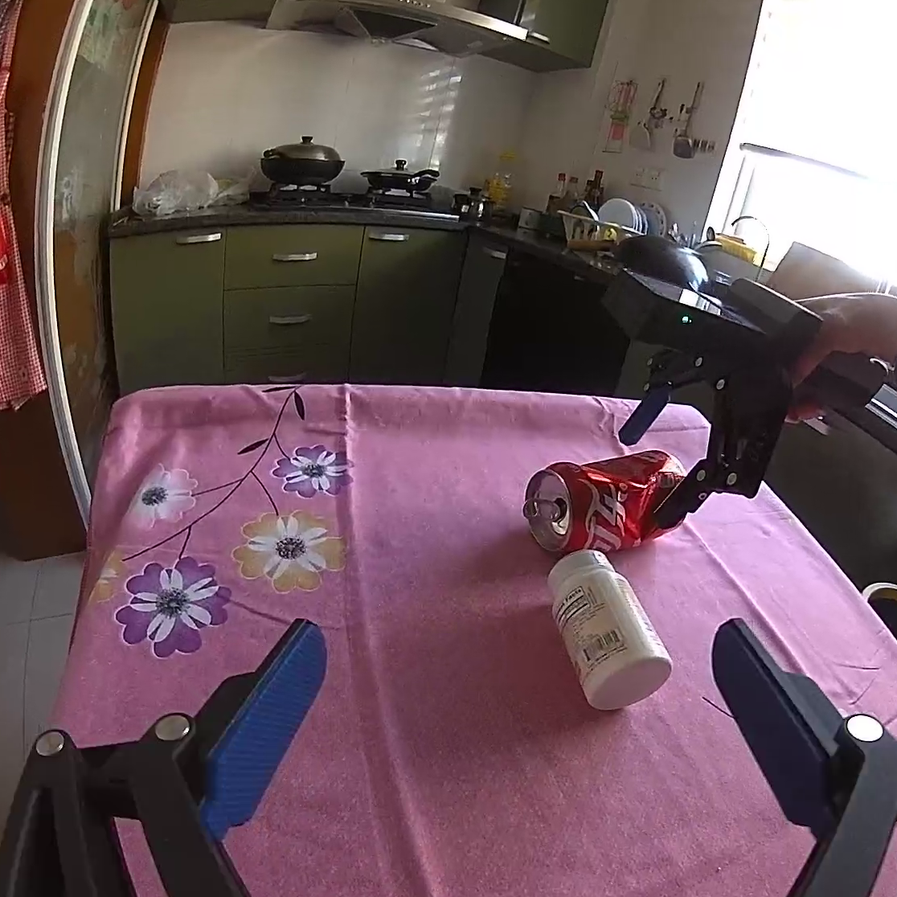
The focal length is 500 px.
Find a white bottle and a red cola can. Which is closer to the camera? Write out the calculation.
White bottle: at (622, 662), depth ≈ 21.4 cm
Red cola can: at (600, 506), depth ≈ 29.9 cm
Depths: 21.4 < 29.9
Closer: white bottle
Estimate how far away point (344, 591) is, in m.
0.262
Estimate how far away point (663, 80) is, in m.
1.326
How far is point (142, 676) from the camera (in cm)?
17.8
